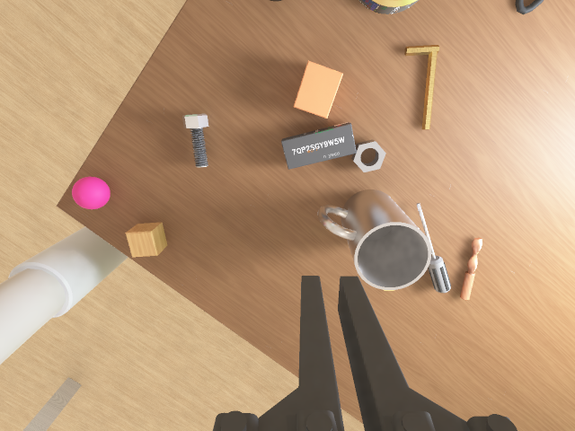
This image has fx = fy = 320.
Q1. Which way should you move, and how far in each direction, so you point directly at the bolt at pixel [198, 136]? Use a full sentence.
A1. For a straight-on approach to the bolt at pixel [198, 136], shift the end effector 12 centimeters to the left and 2 centimeters up.

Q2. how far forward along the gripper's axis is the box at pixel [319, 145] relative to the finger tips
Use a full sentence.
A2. Only counting the approach direction, the box at pixel [319, 145] is forward of the fingertip plane by 26 centimeters.

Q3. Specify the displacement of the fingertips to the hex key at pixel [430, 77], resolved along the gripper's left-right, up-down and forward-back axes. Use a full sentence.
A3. Using the gripper's own axes, the move from the fingertips to the hex key at pixel [430, 77] is 14 centimeters to the right, 8 centimeters up and 28 centimeters forward.

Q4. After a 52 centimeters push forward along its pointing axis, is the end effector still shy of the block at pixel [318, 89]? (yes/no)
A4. No.

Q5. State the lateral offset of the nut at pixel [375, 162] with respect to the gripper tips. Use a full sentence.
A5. Measured sideways from the fingers, the position of the nut at pixel [375, 162] is 8 centimeters to the right.

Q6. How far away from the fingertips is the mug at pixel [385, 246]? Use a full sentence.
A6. The distance from the fingertips to the mug at pixel [385, 246] is 29 centimeters.

